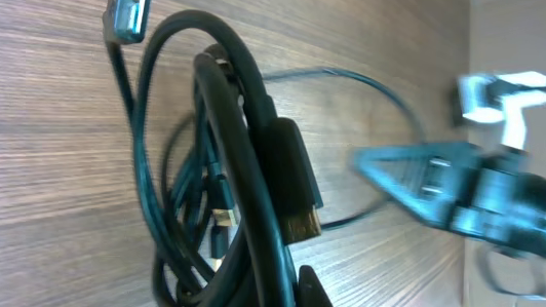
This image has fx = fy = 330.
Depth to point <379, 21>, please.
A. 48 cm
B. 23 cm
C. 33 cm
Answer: A. 48 cm
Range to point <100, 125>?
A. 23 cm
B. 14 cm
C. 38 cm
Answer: A. 23 cm
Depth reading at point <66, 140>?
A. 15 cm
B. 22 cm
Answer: B. 22 cm
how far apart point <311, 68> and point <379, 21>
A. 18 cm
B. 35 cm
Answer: A. 18 cm
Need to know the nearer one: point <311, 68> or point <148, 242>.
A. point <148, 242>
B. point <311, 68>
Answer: A. point <148, 242>
